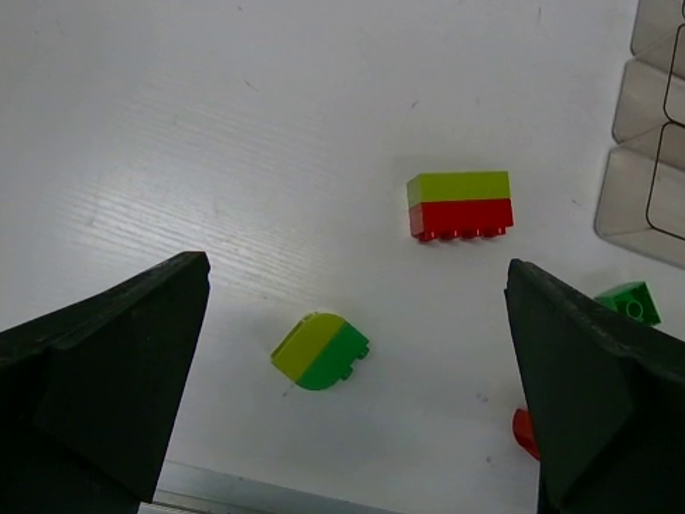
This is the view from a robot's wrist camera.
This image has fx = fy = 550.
Input: Making a two-panel strip of the yellow-green lego located at x=317, y=353 and the green brick located at x=430, y=187 arranged as they are in the photo, which panel goes on the left, the green brick located at x=430, y=187 or the yellow-green lego located at x=317, y=353?
Output: the yellow-green lego
Input: Suppose the picture is drawn on a screen starting at its bottom row. Which shows up first, the yellow-green lego located at x=317, y=353 or the green brick located at x=430, y=187?
Output: the yellow-green lego
Input: If this photo were printed on thin paper and viewed through the back against a light, would the green brick located at x=430, y=187 appear to the left or right of the yellow-green lego located at x=317, y=353?
Output: left
